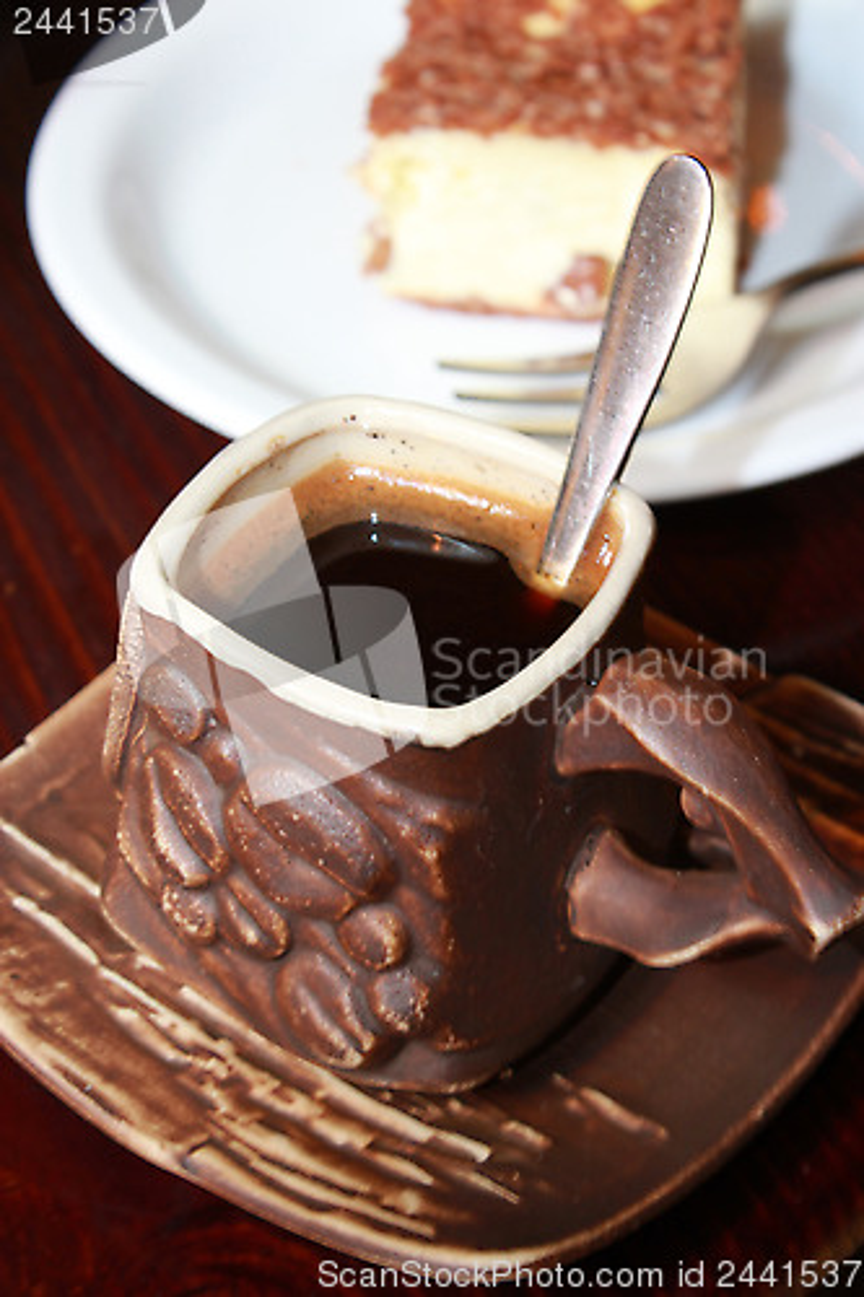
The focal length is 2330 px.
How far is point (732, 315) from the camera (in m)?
0.497
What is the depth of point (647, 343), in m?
0.335
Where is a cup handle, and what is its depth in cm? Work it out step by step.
Position in the image: (714, 805)
Opposite edges: (608, 670), (810, 955)
Span in pixels = √((810 - 608)² + (955 - 670)²) = 349 px
True span ≈ 4.7 cm
Depth = focal length · true span / span in pixels = 2330 · 4.7 / 349 = 31.4 cm
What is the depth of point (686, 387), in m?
0.480
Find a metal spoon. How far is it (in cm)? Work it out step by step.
Position in the image: (631, 354)
Opposite edges: (553, 582), (694, 162)
Span in pixels = √((694 - 553)² + (582 - 162)²) = 443 px
True span ≈ 6.4 cm
Depth = focal length · true span / span in pixels = 2330 · 6.4 / 443 = 33.7 cm
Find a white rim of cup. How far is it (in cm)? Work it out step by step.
Position in the image: (333, 693)
Opposite edges: (141, 548), (629, 590)
Span in pixels = √((629 - 141)² + (590 - 548)²) = 490 px
True span ≈ 6.6 cm
Depth = focal length · true span / span in pixels = 2330 · 6.6 / 490 = 31.4 cm
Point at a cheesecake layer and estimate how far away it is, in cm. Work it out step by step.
Position in the image: (515, 221)
Opposite edges: (377, 211), (732, 234)
Span in pixels = √((732 - 377)² + (234 - 211)²) = 356 px
True span ≈ 8.4 cm
Depth = focal length · true span / span in pixels = 2330 · 8.4 / 356 = 55.0 cm
